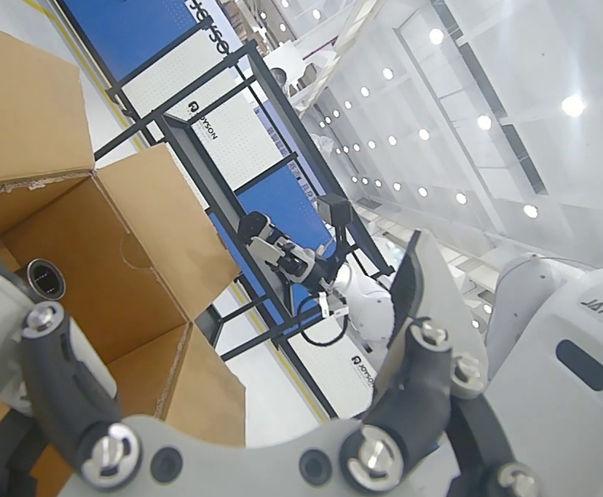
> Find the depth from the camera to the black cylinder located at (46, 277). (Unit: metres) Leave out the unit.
0.360
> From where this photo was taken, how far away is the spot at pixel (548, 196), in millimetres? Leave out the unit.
5812
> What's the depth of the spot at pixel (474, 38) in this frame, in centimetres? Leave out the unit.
509.8
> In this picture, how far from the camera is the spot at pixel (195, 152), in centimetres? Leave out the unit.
121.0
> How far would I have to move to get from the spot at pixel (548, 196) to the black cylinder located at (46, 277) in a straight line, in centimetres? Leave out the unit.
685.5
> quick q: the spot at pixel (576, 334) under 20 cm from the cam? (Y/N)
N.
